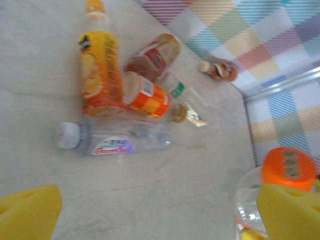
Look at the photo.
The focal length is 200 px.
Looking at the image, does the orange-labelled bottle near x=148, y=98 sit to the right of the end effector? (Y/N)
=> N
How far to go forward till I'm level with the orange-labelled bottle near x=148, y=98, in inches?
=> 9.4 in
